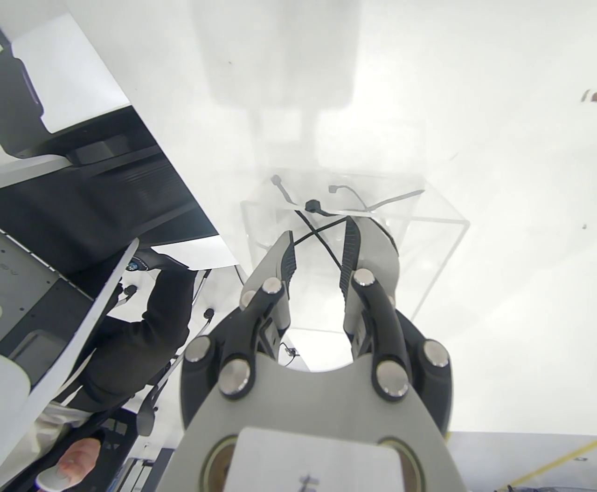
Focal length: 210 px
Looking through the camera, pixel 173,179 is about 49.6 cm away.
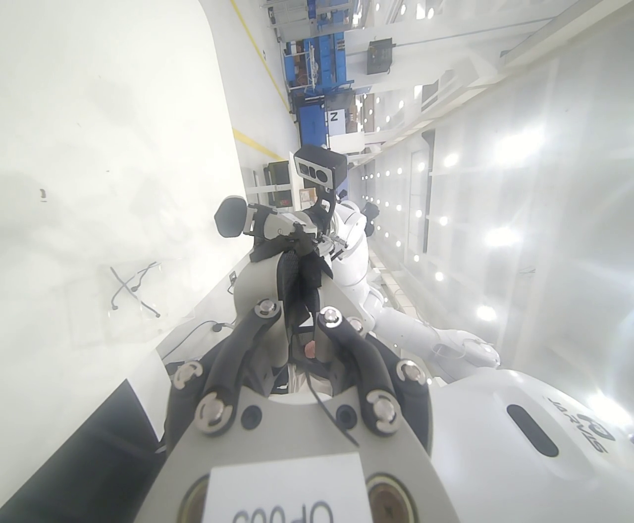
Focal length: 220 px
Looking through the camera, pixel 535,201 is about 385.3 cm away.
